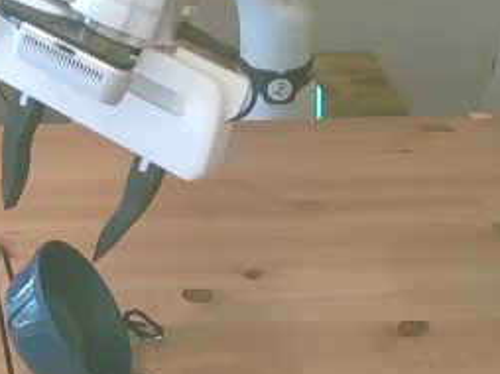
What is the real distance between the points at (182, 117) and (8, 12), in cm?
15.3
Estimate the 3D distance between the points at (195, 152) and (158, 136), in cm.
3.0
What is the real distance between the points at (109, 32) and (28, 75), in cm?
8.4
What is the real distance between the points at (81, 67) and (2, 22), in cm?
7.2
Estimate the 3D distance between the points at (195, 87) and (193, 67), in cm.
1.3
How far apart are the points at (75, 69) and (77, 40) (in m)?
0.02
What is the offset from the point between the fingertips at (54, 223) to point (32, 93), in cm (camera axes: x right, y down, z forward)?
-1.3, -10.0, -2.7
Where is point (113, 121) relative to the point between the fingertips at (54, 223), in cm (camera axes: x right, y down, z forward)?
5.1, -7.6, -6.4
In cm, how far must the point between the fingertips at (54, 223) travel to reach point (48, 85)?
11.3
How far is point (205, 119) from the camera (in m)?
0.52
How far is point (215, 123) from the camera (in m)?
0.52
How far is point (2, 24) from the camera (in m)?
0.57
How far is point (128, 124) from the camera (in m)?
0.54
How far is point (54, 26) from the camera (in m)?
0.56
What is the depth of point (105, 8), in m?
0.50
